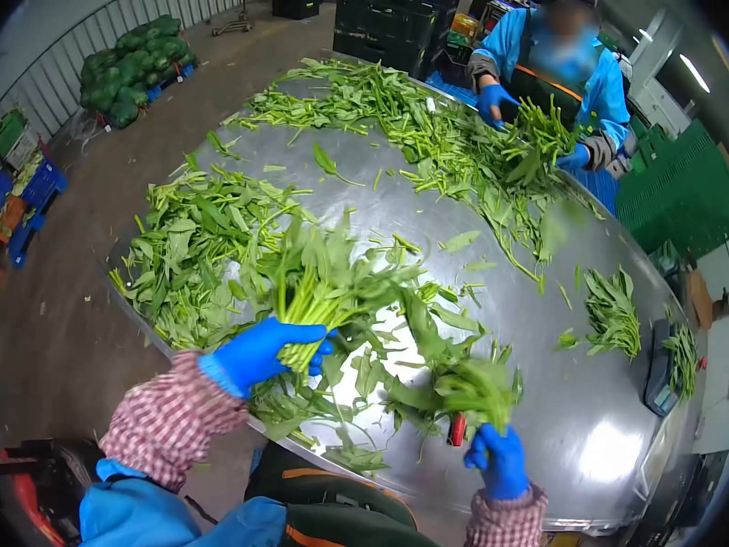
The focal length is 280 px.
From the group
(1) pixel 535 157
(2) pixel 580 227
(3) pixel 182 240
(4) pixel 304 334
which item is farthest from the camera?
(2) pixel 580 227

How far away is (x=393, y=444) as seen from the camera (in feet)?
1.548

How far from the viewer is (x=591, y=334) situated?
631 mm

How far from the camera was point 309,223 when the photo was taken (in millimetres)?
599

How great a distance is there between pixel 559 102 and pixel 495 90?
25.2 cm

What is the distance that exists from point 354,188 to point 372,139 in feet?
0.635

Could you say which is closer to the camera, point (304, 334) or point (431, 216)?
point (304, 334)

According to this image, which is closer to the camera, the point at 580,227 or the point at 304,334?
the point at 304,334

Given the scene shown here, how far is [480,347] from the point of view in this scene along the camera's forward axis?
0.564m

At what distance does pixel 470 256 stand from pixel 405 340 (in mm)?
265

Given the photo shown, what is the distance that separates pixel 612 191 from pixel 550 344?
3055mm

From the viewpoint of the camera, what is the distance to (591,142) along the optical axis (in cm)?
54.2

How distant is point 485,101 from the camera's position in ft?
1.970

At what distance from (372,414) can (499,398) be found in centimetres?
26.0

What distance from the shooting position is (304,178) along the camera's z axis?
663 millimetres

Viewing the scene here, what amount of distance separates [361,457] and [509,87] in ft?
3.689

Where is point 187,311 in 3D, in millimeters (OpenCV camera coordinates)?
(-361, 79, 488)

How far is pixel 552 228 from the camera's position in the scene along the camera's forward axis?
71.1 centimetres

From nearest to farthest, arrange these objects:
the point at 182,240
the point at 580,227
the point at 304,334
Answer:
the point at 304,334, the point at 182,240, the point at 580,227

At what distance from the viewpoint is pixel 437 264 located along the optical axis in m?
0.613

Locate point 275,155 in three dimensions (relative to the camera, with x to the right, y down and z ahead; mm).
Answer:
(-237, -319, 680)

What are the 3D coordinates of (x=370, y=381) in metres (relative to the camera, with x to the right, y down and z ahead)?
(0.011, 0.203, 0.500)
